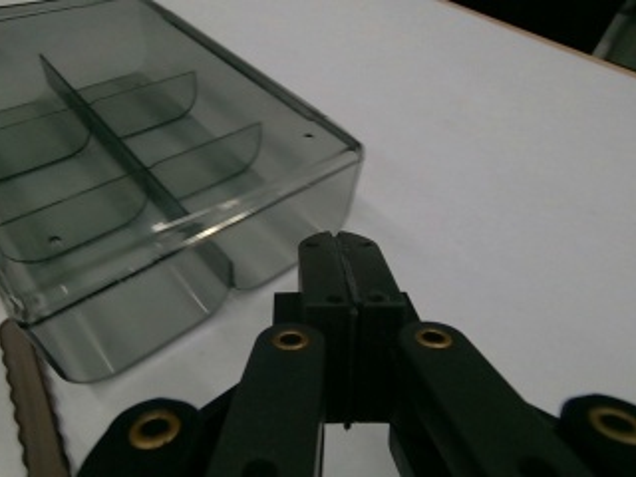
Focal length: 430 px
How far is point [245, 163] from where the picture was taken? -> 21.9cm
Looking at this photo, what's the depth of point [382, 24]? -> 37.0cm
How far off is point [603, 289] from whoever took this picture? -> 19.6cm
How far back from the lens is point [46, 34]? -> 22.3cm
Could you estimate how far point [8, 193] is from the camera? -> 18.9cm
